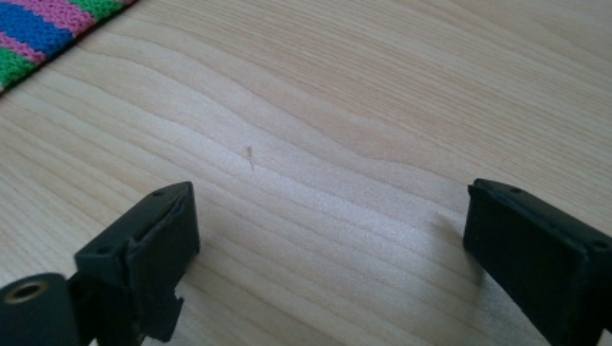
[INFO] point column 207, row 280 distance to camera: 9.7 cm
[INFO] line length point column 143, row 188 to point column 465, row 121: 12.5 cm
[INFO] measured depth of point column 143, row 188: 11.1 cm
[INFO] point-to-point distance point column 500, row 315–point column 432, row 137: 6.4 cm
